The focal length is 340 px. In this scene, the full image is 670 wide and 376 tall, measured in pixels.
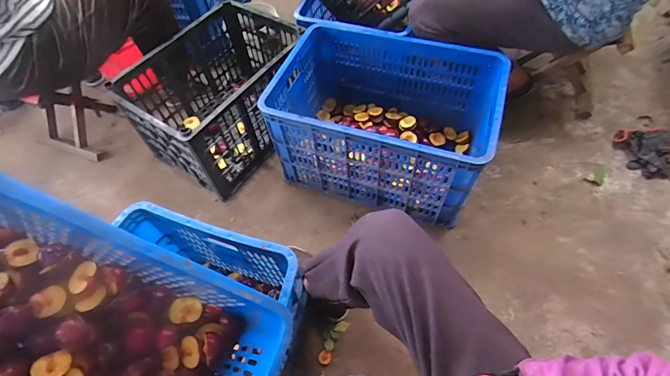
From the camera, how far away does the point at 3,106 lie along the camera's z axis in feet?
4.146

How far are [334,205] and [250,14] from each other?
658 millimetres

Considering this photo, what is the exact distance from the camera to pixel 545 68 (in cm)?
116.5

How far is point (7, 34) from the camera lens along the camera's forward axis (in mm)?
794

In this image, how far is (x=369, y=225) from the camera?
0.475 m

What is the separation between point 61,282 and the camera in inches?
19.72

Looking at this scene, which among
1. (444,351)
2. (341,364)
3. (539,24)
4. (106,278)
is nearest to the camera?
(444,351)

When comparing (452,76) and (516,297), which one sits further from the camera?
(452,76)

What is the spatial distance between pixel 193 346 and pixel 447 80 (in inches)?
34.95

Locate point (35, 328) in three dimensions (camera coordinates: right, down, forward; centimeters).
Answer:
(-43.0, 20.2, 49.3)

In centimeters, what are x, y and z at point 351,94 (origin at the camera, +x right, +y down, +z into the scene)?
(5.7, -32.6, 119.0)

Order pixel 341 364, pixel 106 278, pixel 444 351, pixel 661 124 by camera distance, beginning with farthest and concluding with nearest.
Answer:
pixel 661 124 → pixel 341 364 → pixel 106 278 → pixel 444 351

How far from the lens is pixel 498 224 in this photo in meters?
0.928

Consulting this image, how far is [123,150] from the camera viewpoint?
4.099 ft

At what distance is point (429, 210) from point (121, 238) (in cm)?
71.4

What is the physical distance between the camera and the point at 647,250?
852 millimetres

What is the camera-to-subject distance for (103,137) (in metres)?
1.203

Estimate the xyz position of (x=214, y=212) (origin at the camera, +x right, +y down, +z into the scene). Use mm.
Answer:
(-391, 80, 1119)

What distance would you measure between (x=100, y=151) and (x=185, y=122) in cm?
29.2

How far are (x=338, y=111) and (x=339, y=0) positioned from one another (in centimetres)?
35.5

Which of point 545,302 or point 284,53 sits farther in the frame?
point 284,53

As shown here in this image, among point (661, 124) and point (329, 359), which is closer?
point (329, 359)

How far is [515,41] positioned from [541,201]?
19.58 inches
